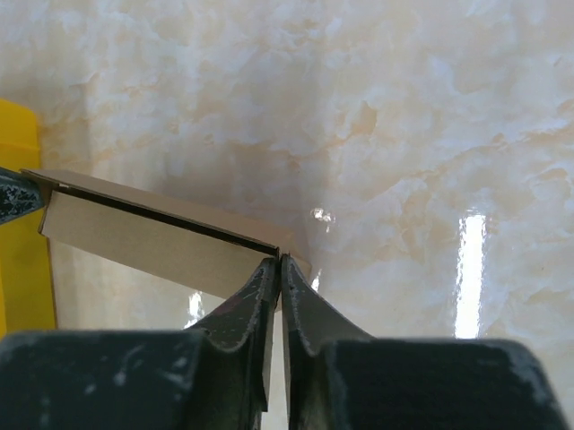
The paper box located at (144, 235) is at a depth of 17 centimeters.
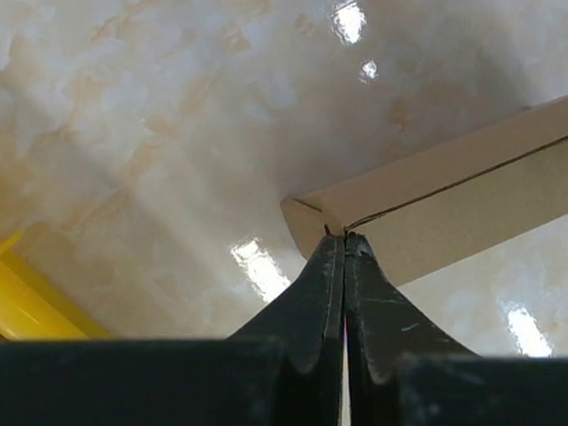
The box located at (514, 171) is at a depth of 16 centimeters.
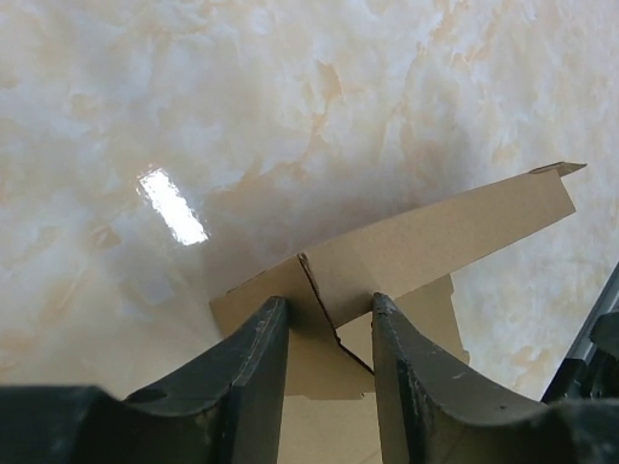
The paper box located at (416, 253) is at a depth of 16 centimeters.
